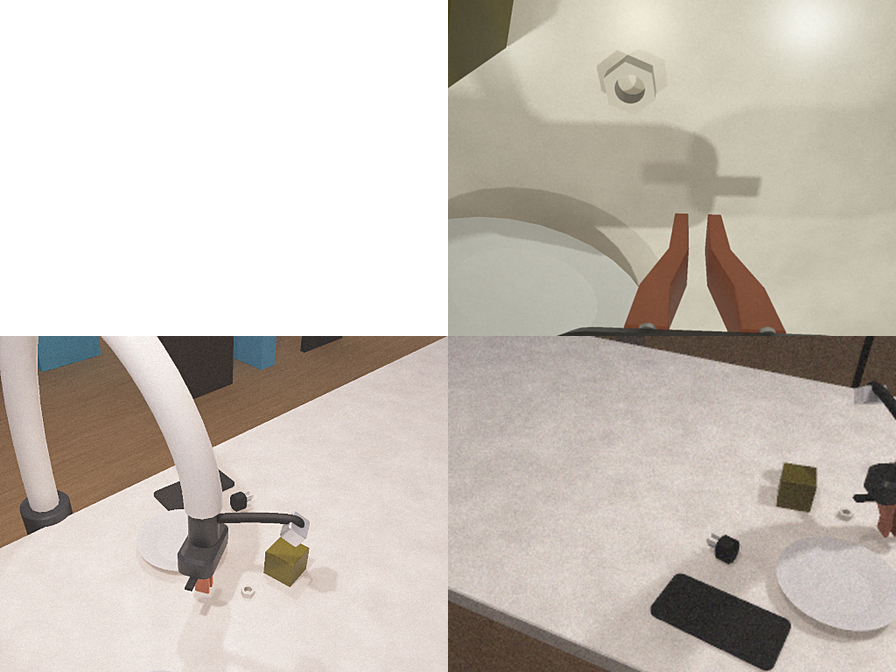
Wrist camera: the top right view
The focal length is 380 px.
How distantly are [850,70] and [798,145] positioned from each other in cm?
3.9

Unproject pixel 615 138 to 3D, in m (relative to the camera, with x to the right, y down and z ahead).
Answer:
(-0.026, -0.014, 0.176)

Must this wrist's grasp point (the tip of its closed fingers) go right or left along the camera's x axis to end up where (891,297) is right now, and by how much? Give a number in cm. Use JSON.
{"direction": "right", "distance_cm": 12.3}

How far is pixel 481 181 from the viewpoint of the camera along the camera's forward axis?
0.619 ft

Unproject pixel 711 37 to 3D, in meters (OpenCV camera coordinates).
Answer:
(0.016, -0.052, 0.151)

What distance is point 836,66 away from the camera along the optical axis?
157 mm

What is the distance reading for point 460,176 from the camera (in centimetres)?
18.7

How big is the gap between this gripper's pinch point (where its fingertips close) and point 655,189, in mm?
32

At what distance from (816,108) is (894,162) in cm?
5.0

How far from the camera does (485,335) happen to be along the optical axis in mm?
246

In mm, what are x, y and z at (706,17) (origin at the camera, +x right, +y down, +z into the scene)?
(13, -58, 147)

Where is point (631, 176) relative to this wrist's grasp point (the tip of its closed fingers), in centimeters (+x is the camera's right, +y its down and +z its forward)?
(-3.1, -2.5, 1.4)

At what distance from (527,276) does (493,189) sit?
0.193ft

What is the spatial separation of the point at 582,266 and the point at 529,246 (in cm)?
3.0

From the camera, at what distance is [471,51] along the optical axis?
121mm

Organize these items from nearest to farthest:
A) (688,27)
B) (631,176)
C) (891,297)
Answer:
1. (688,27)
2. (631,176)
3. (891,297)

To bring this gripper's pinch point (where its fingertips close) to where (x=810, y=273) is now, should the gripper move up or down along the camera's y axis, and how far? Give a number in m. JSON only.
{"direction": "down", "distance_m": 0.032}

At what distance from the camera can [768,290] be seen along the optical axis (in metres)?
0.230

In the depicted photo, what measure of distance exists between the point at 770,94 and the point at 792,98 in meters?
0.010

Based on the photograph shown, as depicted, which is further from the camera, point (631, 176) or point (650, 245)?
point (650, 245)

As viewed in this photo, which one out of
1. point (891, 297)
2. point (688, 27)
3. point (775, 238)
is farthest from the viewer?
point (891, 297)

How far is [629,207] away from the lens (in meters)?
0.197

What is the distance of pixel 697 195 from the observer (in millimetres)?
193

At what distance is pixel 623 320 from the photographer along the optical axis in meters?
0.225

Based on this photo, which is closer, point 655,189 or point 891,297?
point 655,189

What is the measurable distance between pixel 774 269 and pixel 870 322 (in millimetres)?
84
